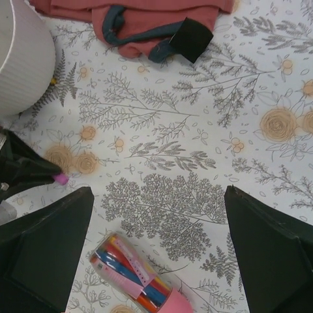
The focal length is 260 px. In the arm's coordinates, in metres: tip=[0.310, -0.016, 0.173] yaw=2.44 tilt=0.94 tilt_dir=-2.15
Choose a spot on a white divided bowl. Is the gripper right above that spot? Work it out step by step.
White divided bowl: at (1, 72)
Where the gripper would land: (181, 183)
Gap right in the picture ≈ -0.167 m
Gap up in the picture ≈ 0.110 m
Picture right, in the arm's axes = (cos(yaw), sin(yaw)) = (cos(2.44), sin(2.44)) = (-0.764, 0.645)
Picture up, in the arm's axes = (-sin(yaw), cos(yaw)) = (-0.645, -0.764)
Move = gap right × picture right + gap up × picture up = -0.167 × (-0.764, 0.645) + 0.110 × (-0.645, -0.764) = (0.057, -0.192) m
Target = tip + move = (0.310, -0.016) + (0.057, -0.192) = (0.367, -0.208) m
Length of the move = √(0.057² + (-0.192)²) = 0.200 m
Lined up (within 0.02 m)? 0.200 ≥ 0.02, so no
